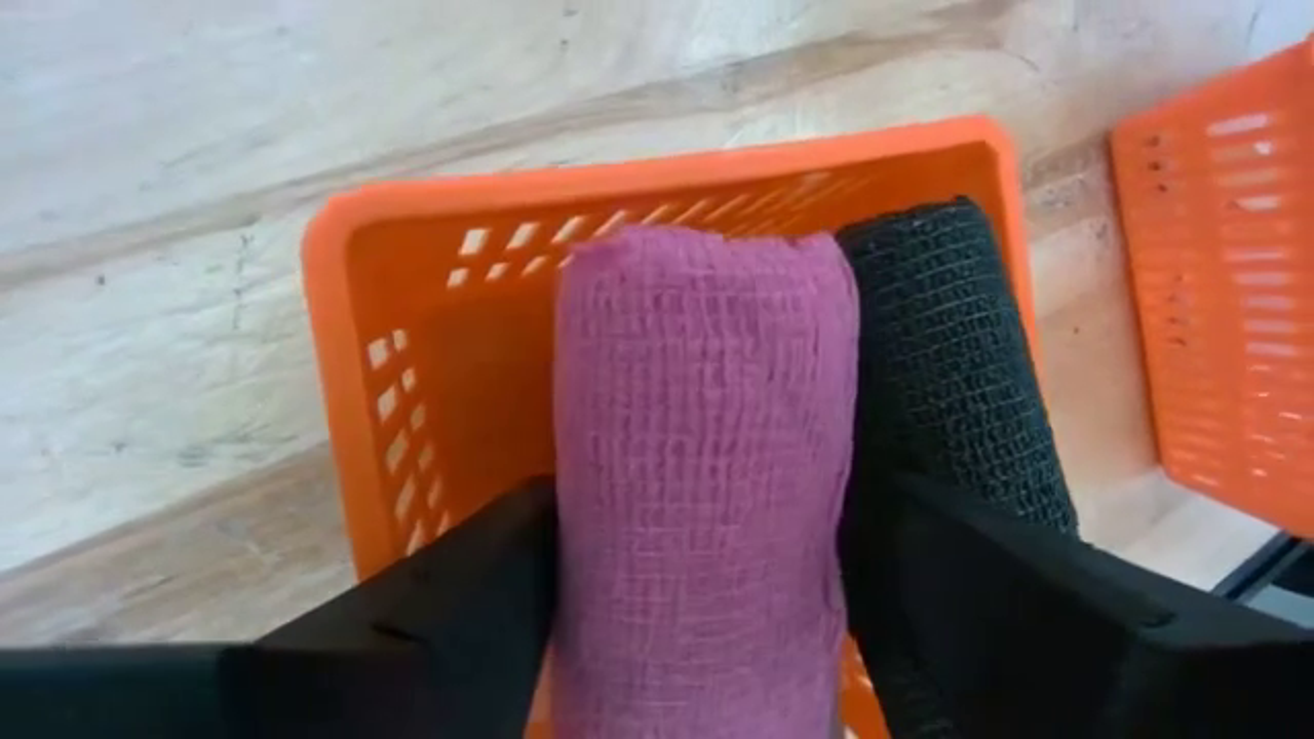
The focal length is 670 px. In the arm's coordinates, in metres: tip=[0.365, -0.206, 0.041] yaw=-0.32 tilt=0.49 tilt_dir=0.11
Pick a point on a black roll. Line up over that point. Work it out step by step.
Black roll: pixel (949, 370)
Where the gripper would land: (723, 493)
Gap right in the image ~ 0.031 m
Gap up in the image ~ 0.020 m
Image right, in the arm's axes = (cos(yaw), sin(yaw)) = (cos(-0.32), sin(-0.32)) = (0.949, -0.315)
Image up, in the arm's axes = (-sin(yaw), cos(yaw)) = (0.315, 0.949)
Move = gap right * image right + gap up * image up = 0.031 * (0.949, -0.315) + 0.020 * (0.315, 0.949) = (0.036, 0.009) m
Goal = tip + move = (0.365, -0.206) + (0.036, 0.009) = (0.401, -0.197) m
Distance to move = sqrt(0.036**2 + 0.009**2) = 0.037 m
Lined up to begin with (within 0.02 m)? 0.037 >= 0.02, so no
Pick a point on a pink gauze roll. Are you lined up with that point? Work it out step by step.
Pink gauze roll: pixel (699, 473)
Where the gripper would land: (723, 493)
Gap right in the image ~ -0.016 m
Gap up in the image ~ 0.010 m
Image right, in the arm's axes = (cos(yaw), sin(yaw)) = (cos(-0.32), sin(-0.32)) = (0.949, -0.315)
Image up, in the arm's axes = (-sin(yaw), cos(yaw)) = (0.315, 0.949)
Move = gap right * image right + gap up * image up = -0.016 * (0.949, -0.315) + 0.010 * (0.315, 0.949) = (-0.012, 0.015) m
Goal = tip + move = (0.365, -0.206) + (-0.012, 0.015) = (0.353, -0.191) m
Distance to move = sqrt((-0.012)**2 + 0.015**2) = 0.019 m
Lined up (within 0.02 m)? 0.019 < 0.02, so yes
